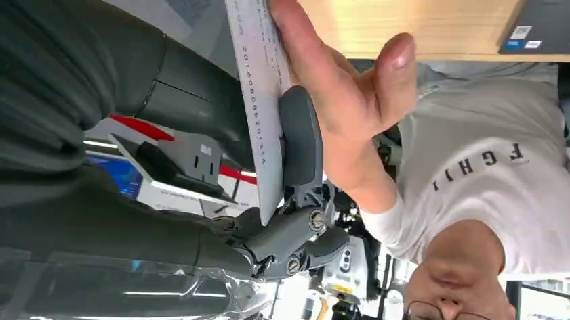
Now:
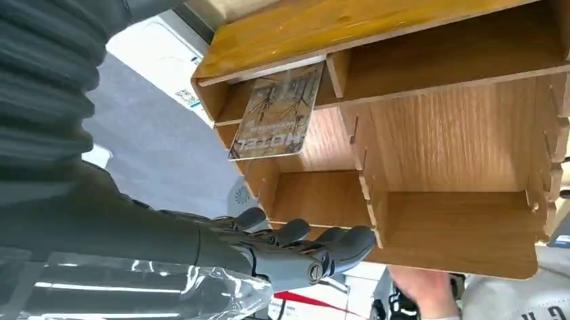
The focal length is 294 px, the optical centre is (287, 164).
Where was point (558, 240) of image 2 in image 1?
[513, 38]
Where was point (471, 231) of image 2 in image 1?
out of view
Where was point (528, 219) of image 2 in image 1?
out of view
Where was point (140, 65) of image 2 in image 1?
out of view
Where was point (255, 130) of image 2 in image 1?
out of view
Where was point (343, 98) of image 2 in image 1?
out of view
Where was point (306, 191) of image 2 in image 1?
out of view
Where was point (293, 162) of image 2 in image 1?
out of view
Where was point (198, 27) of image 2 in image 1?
out of view
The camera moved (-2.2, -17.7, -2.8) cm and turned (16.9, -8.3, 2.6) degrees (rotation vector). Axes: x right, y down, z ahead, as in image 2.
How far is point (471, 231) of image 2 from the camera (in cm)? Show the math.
In image 1: out of view, so can't triangulate
Estimated depth ≈ 20.6 cm
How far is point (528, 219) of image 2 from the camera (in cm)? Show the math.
In image 1: out of view, so can't triangulate
Estimated depth ≈ 19.3 cm
